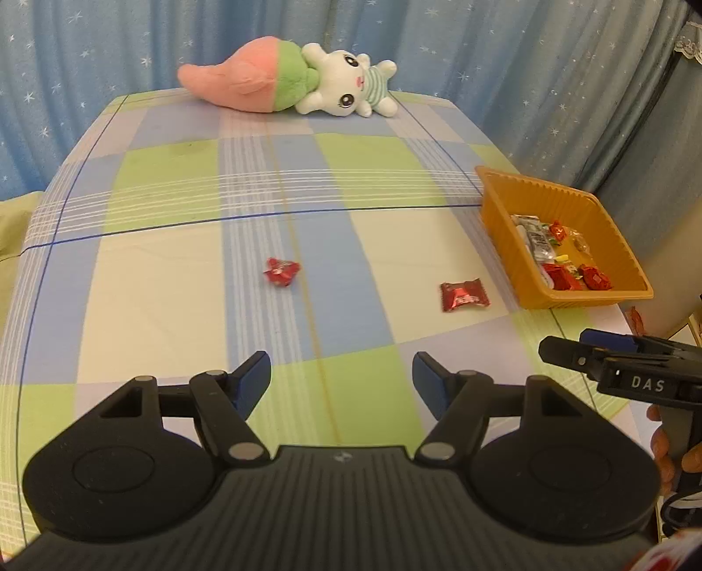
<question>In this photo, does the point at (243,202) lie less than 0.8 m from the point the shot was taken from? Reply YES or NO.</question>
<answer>YES.</answer>
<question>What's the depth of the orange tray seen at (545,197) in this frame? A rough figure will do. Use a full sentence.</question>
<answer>The depth of the orange tray seen at (545,197) is 0.42 m.</answer>
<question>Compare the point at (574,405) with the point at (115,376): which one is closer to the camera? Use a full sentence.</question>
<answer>Of the point at (574,405) and the point at (115,376), the shallower in depth is the point at (574,405).</answer>
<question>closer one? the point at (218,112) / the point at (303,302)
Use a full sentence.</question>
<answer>In the depth comparison of the point at (218,112) and the point at (303,302), the closer one is the point at (303,302).</answer>
